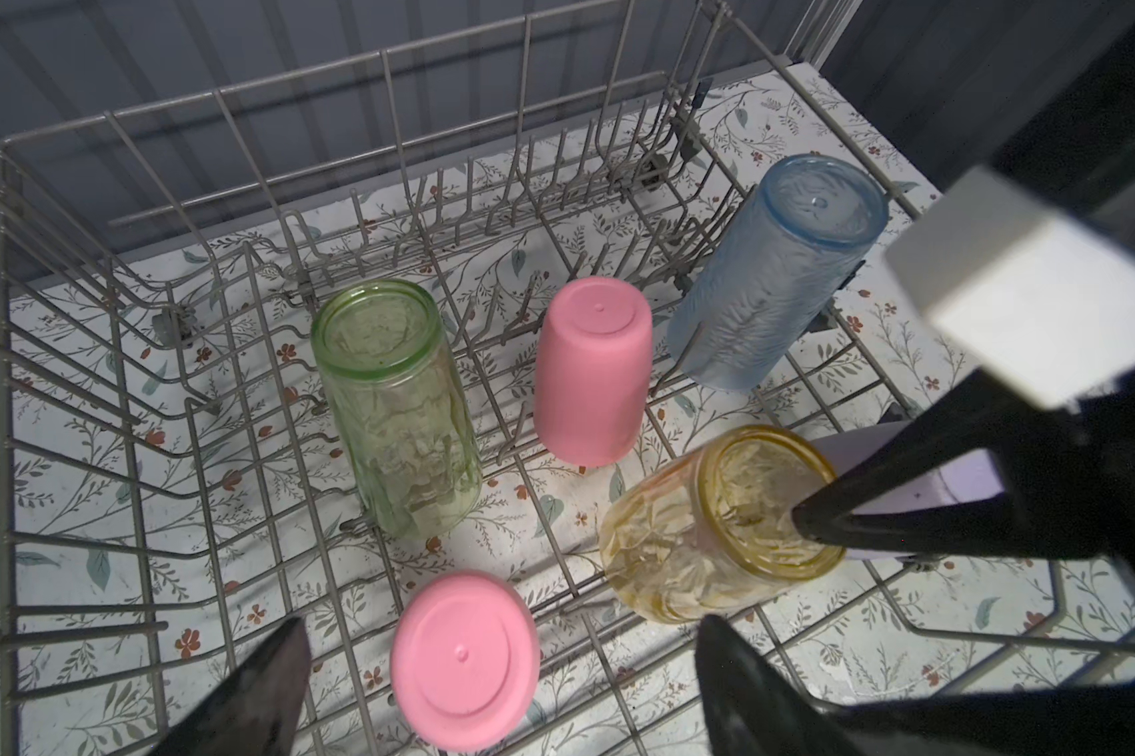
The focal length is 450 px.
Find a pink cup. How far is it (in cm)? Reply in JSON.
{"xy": [597, 331], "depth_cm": 24.8}
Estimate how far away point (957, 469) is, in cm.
22.1
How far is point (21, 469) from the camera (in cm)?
35.0
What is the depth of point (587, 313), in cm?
25.6
